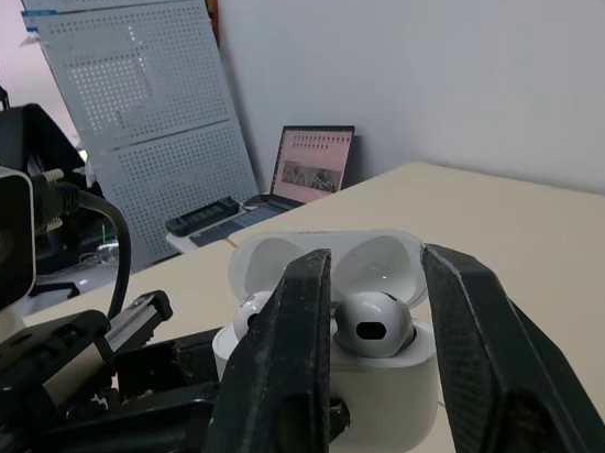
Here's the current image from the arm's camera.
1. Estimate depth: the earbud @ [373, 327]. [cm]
The camera is 10.4 cm from the earbud @ [373, 327].
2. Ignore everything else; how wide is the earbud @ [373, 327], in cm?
1.9 cm, roughly.
